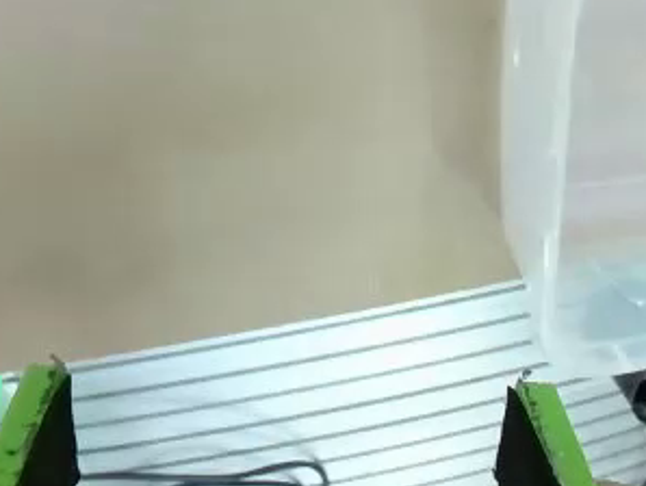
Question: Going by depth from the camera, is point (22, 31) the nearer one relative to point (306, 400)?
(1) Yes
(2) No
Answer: (1) Yes

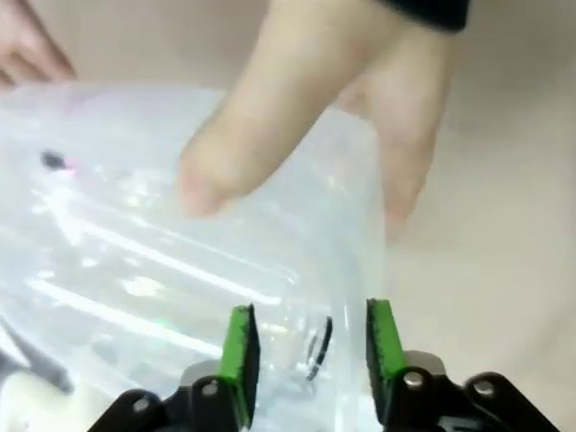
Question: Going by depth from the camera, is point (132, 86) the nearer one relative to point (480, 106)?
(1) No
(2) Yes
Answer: (1) No

